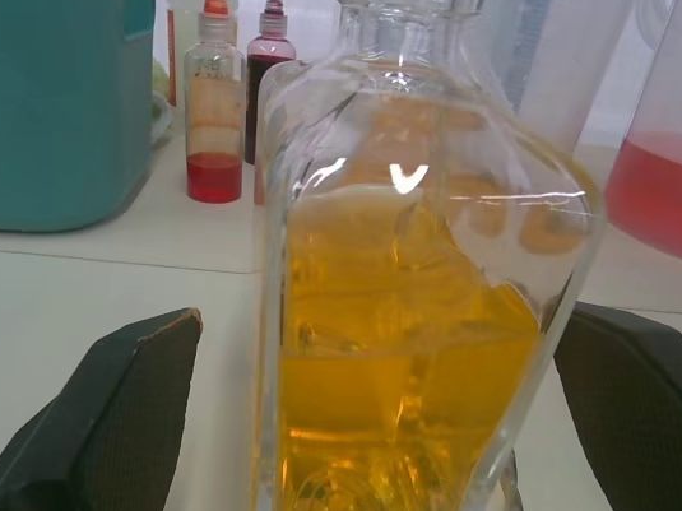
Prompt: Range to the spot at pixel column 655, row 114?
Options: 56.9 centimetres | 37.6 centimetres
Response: 37.6 centimetres

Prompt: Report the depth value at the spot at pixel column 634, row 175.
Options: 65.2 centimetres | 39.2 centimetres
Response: 39.2 centimetres

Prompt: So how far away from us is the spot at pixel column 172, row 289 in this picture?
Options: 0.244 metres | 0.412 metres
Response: 0.244 metres

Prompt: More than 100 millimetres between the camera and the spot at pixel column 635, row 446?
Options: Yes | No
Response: No

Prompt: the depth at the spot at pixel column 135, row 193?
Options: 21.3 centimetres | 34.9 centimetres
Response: 34.9 centimetres

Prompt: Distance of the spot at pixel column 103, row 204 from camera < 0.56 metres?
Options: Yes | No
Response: Yes

